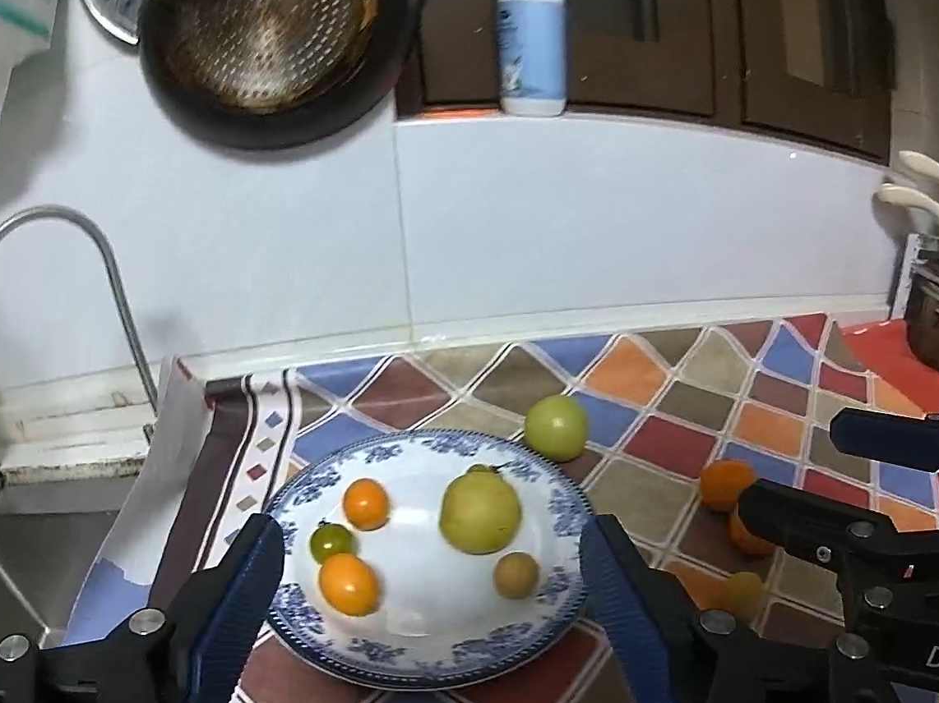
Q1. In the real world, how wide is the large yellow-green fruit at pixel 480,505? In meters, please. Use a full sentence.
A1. The width of the large yellow-green fruit at pixel 480,505 is 0.047 meters.

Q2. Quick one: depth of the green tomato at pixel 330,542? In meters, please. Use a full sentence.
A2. The photo places the green tomato at pixel 330,542 at a depth of 0.287 meters.

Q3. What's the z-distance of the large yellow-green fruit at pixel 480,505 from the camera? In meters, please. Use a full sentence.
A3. The estimated depth of the large yellow-green fruit at pixel 480,505 from the camera is 0.281 meters.

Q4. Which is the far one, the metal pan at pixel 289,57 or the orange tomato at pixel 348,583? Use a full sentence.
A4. When the metal pan at pixel 289,57 and the orange tomato at pixel 348,583 are compared by camera distance, the farther is the metal pan.

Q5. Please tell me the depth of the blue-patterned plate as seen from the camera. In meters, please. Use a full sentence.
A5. The range from the camera to the blue-patterned plate is 0.250 meters.

